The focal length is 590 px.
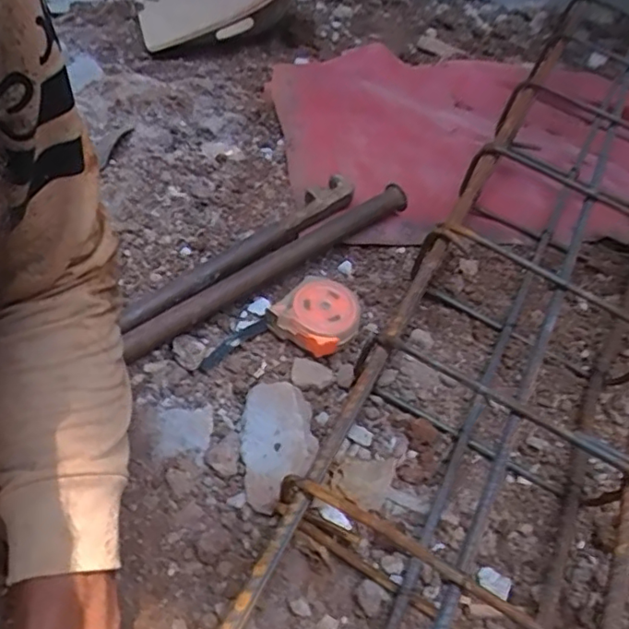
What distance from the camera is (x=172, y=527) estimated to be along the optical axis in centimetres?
48.5

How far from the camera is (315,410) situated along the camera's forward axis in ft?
1.821

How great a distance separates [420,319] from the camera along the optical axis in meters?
0.637

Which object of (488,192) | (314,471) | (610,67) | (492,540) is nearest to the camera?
(314,471)

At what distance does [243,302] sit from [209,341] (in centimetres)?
6.7

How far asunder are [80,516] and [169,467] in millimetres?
202

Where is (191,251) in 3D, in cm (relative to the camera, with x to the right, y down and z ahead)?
(-14.3, -7.3, 67.9)

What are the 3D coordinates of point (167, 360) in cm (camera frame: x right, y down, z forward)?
(-14.5, 4.5, 57.6)

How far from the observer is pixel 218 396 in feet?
1.827

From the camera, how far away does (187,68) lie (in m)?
1.291

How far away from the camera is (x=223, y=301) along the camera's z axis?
60.2 cm

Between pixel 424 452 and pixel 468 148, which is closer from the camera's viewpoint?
pixel 424 452

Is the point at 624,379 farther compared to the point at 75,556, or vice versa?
the point at 624,379

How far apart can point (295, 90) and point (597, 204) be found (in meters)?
0.542

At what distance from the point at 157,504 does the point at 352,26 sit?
57.33 inches

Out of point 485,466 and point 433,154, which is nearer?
point 485,466

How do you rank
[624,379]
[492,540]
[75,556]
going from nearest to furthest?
[75,556]
[492,540]
[624,379]

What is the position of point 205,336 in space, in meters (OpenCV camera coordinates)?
(-0.112, 0.022, 0.597)

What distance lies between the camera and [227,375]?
22.41 inches

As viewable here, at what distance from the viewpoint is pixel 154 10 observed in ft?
5.110

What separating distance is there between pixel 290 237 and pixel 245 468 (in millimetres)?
279

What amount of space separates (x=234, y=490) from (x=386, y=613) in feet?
0.515

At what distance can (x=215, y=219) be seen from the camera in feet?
2.370
